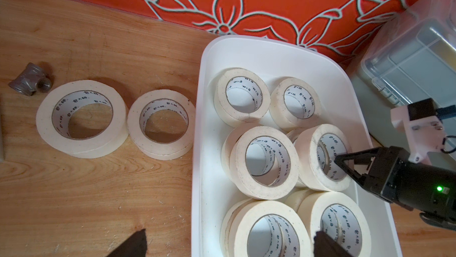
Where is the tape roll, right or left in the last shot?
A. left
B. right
A. left
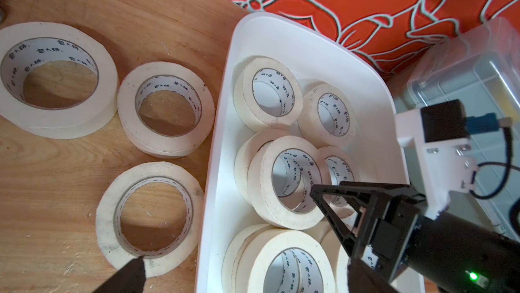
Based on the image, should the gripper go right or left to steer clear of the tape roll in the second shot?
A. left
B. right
B. right
